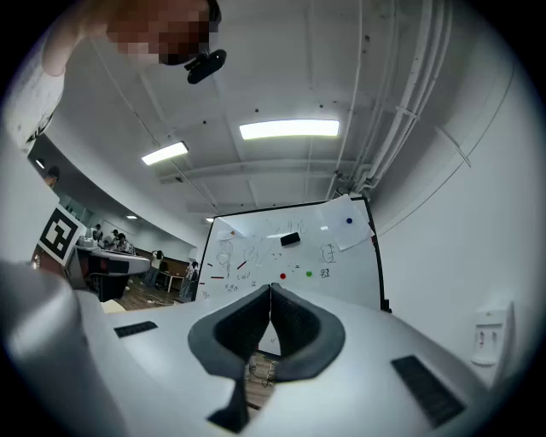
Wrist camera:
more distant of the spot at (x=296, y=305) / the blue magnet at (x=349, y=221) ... The blue magnet at (x=349, y=221)
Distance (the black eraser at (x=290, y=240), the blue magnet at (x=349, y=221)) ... 0.35 meters
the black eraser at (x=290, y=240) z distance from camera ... 0.72 meters
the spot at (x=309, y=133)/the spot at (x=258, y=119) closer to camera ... The spot at (x=309, y=133)
